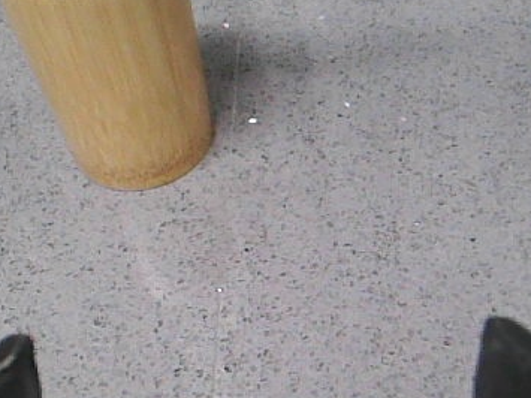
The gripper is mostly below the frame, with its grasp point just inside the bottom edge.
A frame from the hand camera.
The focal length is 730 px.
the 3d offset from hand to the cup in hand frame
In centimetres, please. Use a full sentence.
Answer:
For the jaws to reach the cup, they need to travel 6.3 centimeters to the left, 2.3 centimeters up and 19.8 centimeters forward.
